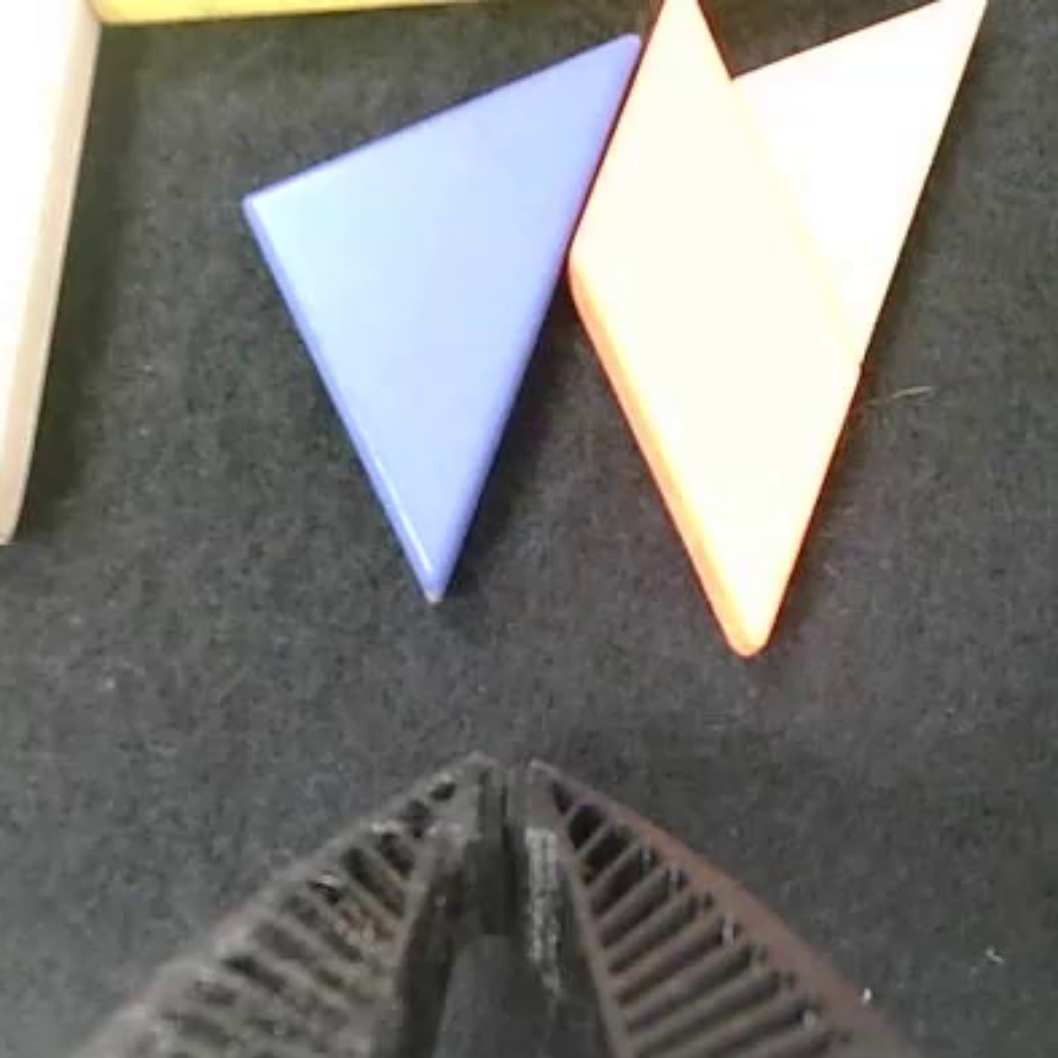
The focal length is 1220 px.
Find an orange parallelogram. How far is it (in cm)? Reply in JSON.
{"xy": [718, 334], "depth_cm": 13.3}
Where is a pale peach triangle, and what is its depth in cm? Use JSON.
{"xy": [863, 138], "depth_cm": 13.8}
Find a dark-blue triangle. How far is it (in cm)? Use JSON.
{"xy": [439, 277], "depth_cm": 12.9}
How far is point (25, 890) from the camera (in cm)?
12.6
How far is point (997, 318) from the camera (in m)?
0.146
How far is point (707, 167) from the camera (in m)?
0.134
